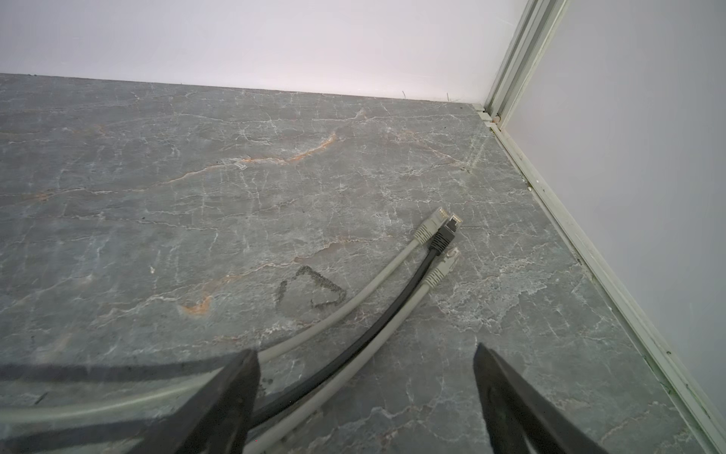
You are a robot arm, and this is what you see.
Q1. Work out how far the spot at pixel <384, 299> is from the camera's viewpoint.
A1. 18.7 cm or so.

Q2. Depth to the spot at pixel <602, 316>, please.
A2. Approximately 19.5 cm.

Q3. Next, the distance between the spot at pixel <384, 299> and the spot at pixel <602, 316>.
A3. About 16.8 cm apart.

